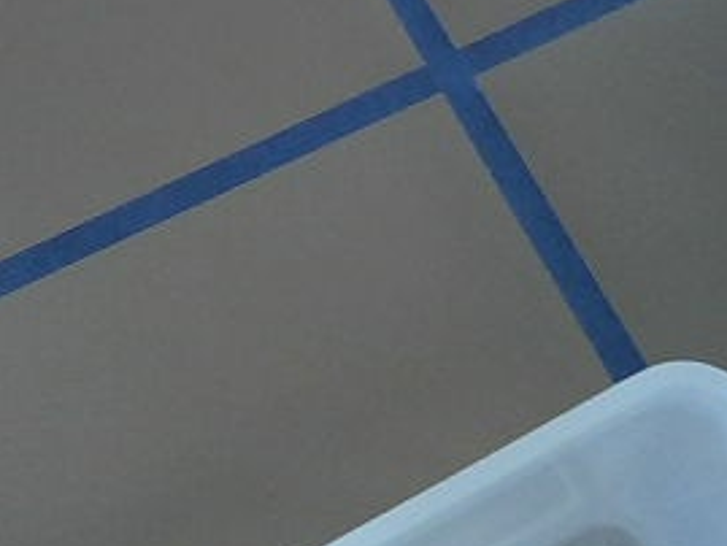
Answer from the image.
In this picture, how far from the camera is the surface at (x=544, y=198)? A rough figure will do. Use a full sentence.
The z-distance from the camera to the surface at (x=544, y=198) is 34 cm.
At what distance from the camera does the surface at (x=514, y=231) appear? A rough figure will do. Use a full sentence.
In camera coordinates, the surface at (x=514, y=231) has a depth of 34 cm.
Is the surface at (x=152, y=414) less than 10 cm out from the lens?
nope
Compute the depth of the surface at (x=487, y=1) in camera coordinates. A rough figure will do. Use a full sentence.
The camera is separated from the surface at (x=487, y=1) by 36 cm.
